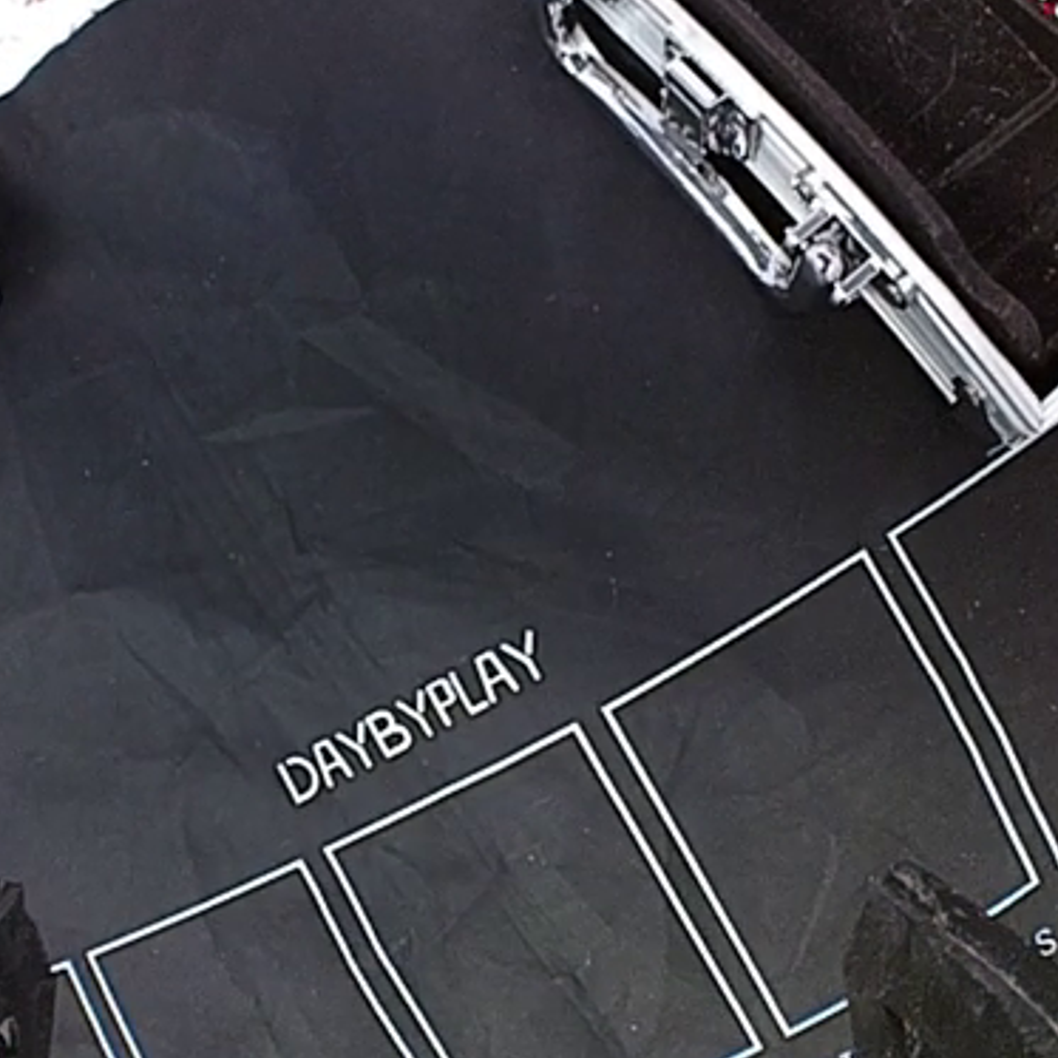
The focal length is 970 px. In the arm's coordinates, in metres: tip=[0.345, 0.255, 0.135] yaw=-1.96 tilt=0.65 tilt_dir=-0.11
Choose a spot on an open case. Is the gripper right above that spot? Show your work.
Open case: at (772, 197)
Spot straight below the gripper: (560, 768)
Error right in the image ≈ 0.057 m
Error up in the image ≈ 0.127 m
Image right, in the arm's axes = (cos(yaw), sin(yaw)) = (cos(-1.96), sin(-1.96)) = (-0.379, -0.925)
Image up, in the arm's axes = (-sin(yaw), cos(yaw)) = (0.925, -0.379)
Move = error right × image right + error up × image up = 0.057 × (-0.379, -0.925) + 0.127 × (0.925, -0.379) = (0.096, -0.101) m
Target = tip + move = (0.345, 0.255) + (0.096, -0.101) = (0.441, 0.154) m
Distance to move = √(0.096² + (-0.101)²) = 0.139 m
Lined up (within 0.02 m)? 0.139 ≥ 0.02, so no
